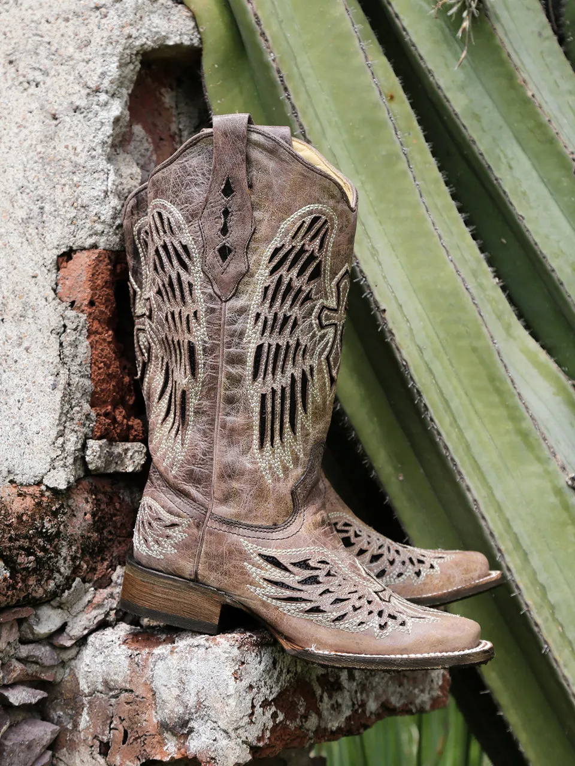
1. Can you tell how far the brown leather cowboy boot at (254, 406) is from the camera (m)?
0.829 m
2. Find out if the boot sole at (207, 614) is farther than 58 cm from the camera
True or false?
true
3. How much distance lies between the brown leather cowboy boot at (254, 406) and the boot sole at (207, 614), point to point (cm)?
15.9 cm
